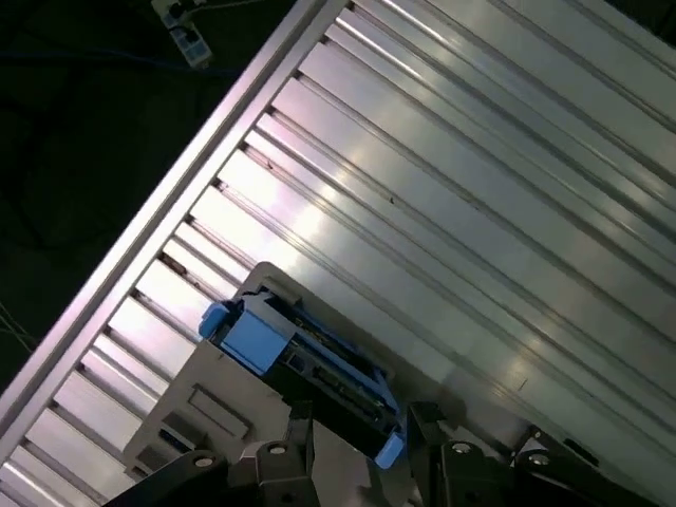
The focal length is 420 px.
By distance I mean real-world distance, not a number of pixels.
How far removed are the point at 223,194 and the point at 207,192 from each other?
14 millimetres

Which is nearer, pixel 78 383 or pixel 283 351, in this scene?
pixel 283 351

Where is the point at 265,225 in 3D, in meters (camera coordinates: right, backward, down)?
(-0.061, -0.368, -0.029)

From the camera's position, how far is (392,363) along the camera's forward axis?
355 mm

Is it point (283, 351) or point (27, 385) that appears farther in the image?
point (27, 385)

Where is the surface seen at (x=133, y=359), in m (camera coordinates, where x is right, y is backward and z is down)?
(-0.175, -0.361, 0.088)

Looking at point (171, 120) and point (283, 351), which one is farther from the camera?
point (171, 120)

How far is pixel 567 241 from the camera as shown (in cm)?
36.5

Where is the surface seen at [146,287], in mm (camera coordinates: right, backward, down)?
(-165, -364, 26)

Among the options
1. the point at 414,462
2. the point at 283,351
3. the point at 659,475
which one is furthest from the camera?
the point at 659,475

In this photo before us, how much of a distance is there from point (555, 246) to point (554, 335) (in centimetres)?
7.7

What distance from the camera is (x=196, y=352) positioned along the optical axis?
35.3 centimetres

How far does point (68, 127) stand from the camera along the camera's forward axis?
3.934 ft

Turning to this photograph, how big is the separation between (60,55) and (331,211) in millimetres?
1073

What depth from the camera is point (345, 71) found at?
0.372 metres

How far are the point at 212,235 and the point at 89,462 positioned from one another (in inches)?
8.77

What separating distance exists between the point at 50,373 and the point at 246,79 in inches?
12.16

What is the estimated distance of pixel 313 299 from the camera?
1.176 feet

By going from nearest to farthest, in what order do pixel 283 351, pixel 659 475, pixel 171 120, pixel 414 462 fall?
pixel 414 462
pixel 283 351
pixel 659 475
pixel 171 120

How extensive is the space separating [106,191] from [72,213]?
0.118 meters

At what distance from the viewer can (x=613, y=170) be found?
1.206 ft

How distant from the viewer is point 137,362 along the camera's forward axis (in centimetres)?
36.1

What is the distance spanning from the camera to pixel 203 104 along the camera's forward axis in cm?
120.0
